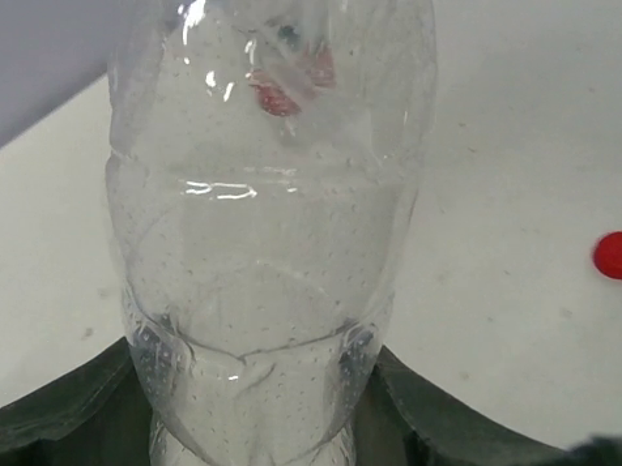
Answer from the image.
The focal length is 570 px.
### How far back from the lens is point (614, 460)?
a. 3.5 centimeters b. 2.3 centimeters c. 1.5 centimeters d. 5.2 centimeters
a

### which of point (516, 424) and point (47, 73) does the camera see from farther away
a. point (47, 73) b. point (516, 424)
a

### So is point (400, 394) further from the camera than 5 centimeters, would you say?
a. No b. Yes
b

